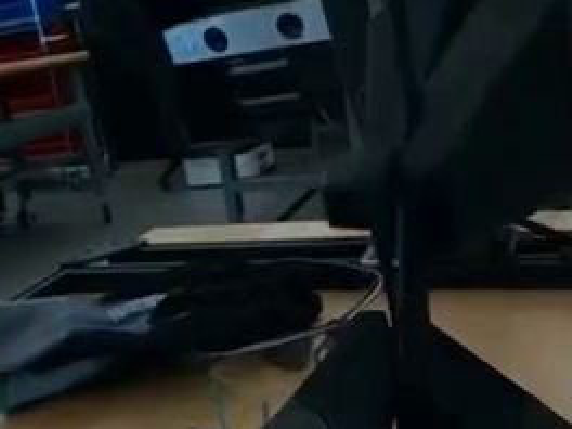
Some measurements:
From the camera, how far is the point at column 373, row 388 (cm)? 7.7cm
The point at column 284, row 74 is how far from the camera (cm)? 17.7cm
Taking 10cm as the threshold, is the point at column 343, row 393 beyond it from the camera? no
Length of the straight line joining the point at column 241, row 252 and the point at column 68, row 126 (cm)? 354.3cm
